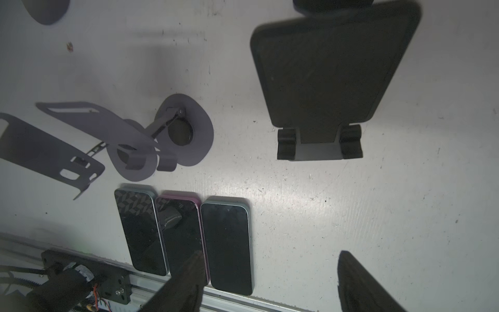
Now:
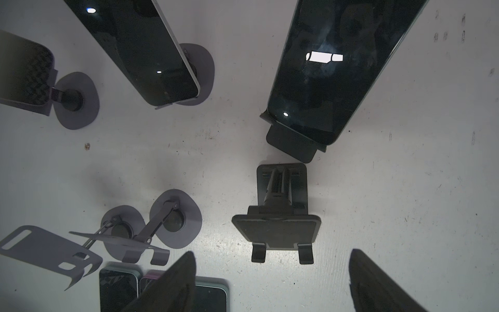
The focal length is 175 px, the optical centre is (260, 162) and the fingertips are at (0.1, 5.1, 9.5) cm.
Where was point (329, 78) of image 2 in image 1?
out of view
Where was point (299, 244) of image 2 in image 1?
[344, 126]
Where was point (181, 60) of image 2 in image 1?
out of view
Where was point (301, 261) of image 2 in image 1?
[345, 155]
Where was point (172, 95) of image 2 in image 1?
out of view
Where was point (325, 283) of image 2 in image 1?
[364, 199]
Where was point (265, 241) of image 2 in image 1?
[296, 125]
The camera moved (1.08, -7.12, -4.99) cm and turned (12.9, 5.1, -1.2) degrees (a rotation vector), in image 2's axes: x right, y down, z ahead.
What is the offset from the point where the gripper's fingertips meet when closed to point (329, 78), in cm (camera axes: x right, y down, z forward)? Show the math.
In image 1: out of view, so can't triangulate
Depth by eye ≈ 13.6 cm
Right of the camera ≈ 5.4 cm
Down from the camera ≈ -6.1 cm
From the fingertips = (right, down, depth) - fingertips = (5.4, -6.1, 13.6) - (0.1, 5.1, 9.5) = (5.3, -11.2, 4.1) cm
Would the fingertips close on that exact spot? no
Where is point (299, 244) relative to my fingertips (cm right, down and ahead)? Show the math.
In image 1: (344, 126)
Lens distortion: small, but non-square pixels can throw off triangulation
Depth by eye ≈ 17.7 cm
Right of the camera ≈ 3.9 cm
Down from the camera ≈ 7.7 cm
From the fingertips = (right, down, depth) - fingertips = (3.9, 7.7, 17.7) - (0.1, 5.1, 9.5) = (3.8, 2.6, 8.2) cm
Would the fingertips close on that exact spot? no
